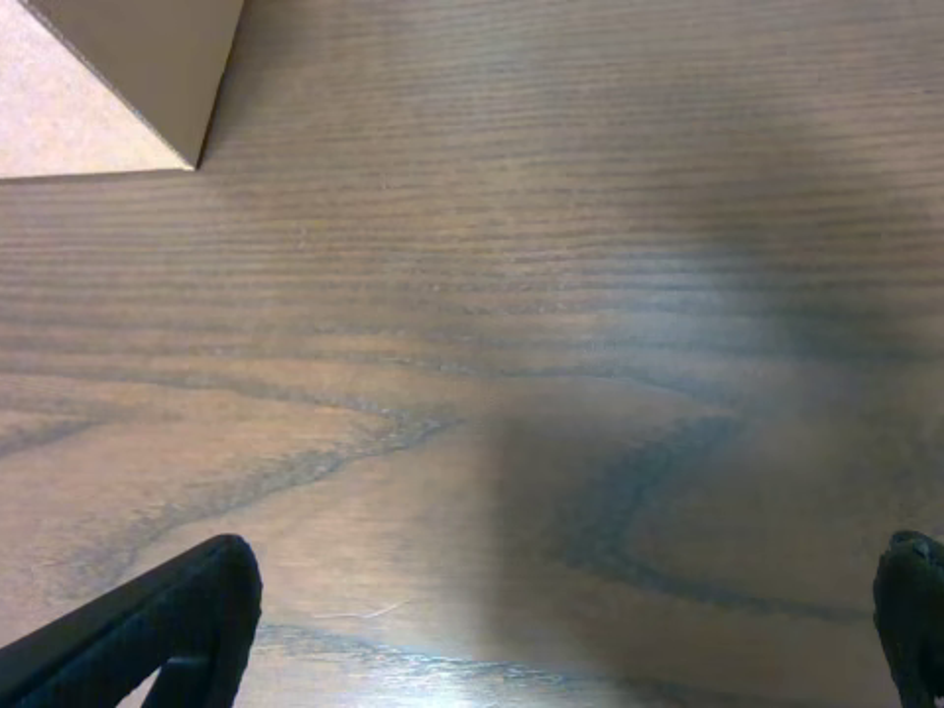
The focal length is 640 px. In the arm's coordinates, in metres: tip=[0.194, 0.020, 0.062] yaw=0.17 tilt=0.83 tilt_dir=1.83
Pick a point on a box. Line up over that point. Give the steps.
Box: at (79, 79)
Where the gripper would land: (591, 600)
Offset right in the picture ≈ -0.148 m
Offset up in the picture ≈ 0.143 m
Picture right, in the arm's axes = (cos(yaw), sin(yaw)) = (cos(0.17), sin(0.17)) = (0.986, 0.169)
Picture up, in the arm's axes = (-sin(yaw), cos(yaw)) = (-0.169, 0.986)
Move = offset right × picture right + offset up × picture up = -0.148 × (0.986, 0.169) + 0.143 × (-0.169, 0.986) = (-0.170, 0.116) m
Goal = tip + move = (0.194, 0.020) + (-0.170, 0.116) = (0.024, 0.136) m
Distance to move = √((-0.170)² + 0.116²) = 0.206 m
Lined up already (within 0.02 m)? 0.206 ≥ 0.02, so no
